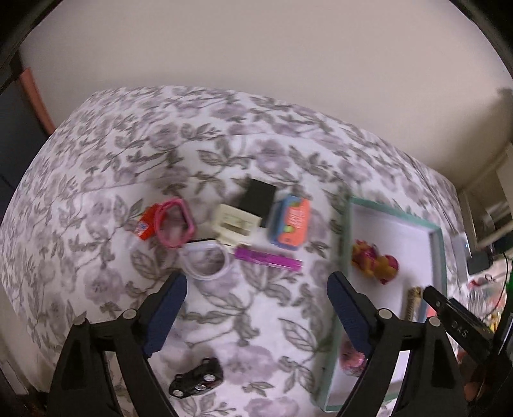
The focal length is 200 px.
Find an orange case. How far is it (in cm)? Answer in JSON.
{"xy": [290, 223], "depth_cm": 24.5}
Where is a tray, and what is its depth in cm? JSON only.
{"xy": [349, 231], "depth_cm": 23.7}
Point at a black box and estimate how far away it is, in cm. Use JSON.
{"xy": [258, 199], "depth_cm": 24.7}
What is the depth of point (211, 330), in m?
0.20
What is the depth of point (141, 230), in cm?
22.6
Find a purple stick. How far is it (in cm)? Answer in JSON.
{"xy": [268, 259], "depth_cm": 22.8}
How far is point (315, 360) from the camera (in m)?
0.19
